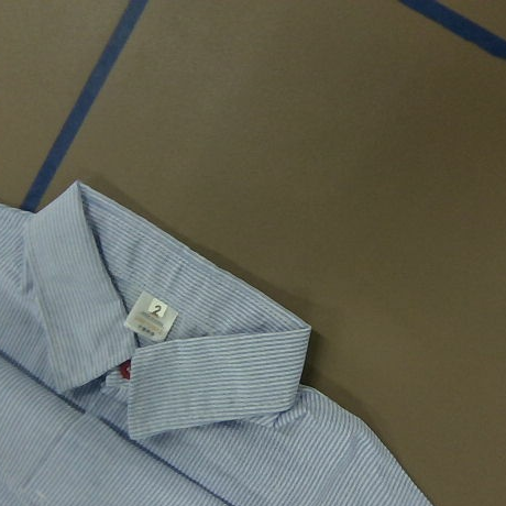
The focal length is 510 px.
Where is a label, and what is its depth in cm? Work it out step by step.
Location: (151, 318)
Opposite edges: (133, 307), (171, 328)
Size in the image = √((171 - 133)² + (328 - 307)²) = 43 px
Actual size ≈ 2.6 cm
Depth = focal length · actual size / size in the image = 510 · 2.6 / 43 = 30.8 cm
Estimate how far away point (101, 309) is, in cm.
30.5
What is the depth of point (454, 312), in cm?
28.3
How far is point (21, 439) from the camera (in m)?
0.316
